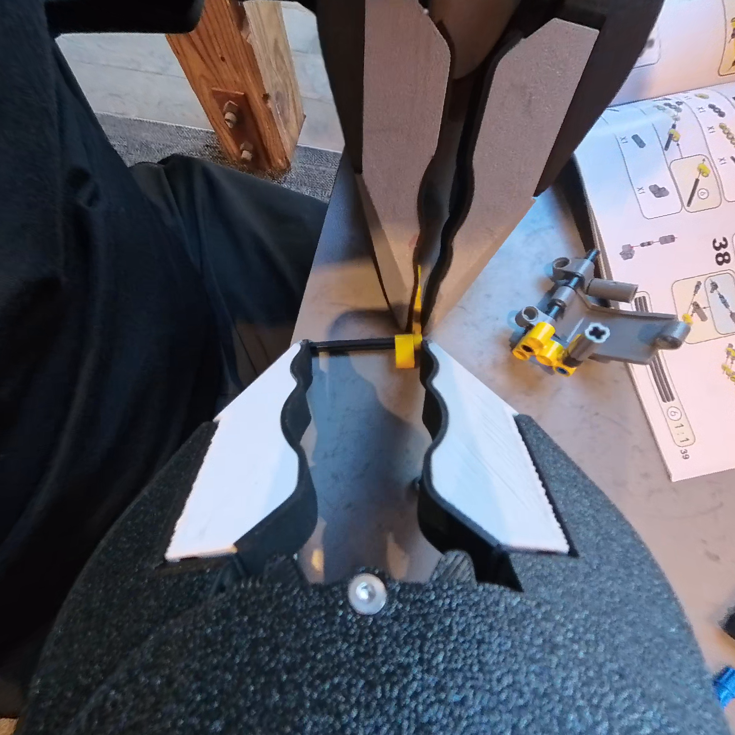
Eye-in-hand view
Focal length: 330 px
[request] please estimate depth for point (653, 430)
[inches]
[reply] approx. 5.6 inches
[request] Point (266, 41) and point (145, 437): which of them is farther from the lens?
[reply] point (266, 41)
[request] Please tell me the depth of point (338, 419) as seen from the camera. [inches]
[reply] approx. 5.8 inches
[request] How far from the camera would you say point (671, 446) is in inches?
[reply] approx. 5.6 inches
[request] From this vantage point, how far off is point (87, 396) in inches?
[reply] approx. 5.9 inches
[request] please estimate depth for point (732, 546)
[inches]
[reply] approx. 5.2 inches
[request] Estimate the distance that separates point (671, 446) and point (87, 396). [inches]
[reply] approx. 10.0 inches
